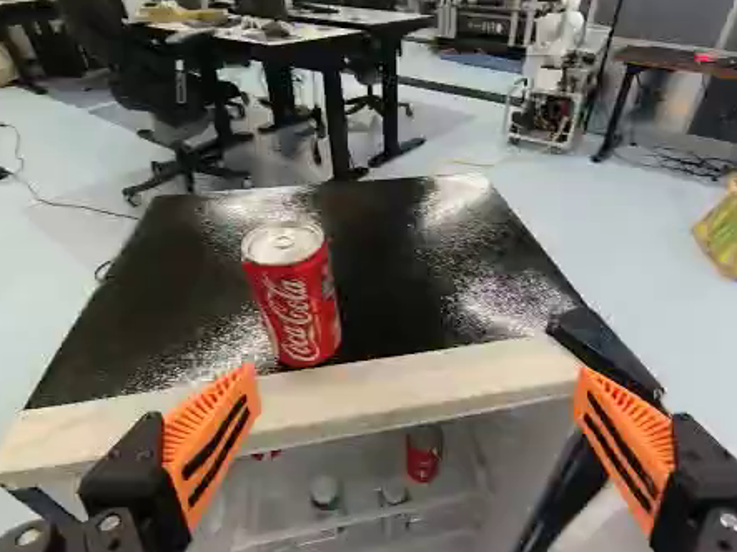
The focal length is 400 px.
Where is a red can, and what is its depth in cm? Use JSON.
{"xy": [293, 296], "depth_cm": 26.9}
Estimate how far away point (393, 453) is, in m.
0.688
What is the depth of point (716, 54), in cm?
260.0
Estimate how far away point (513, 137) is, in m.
2.955
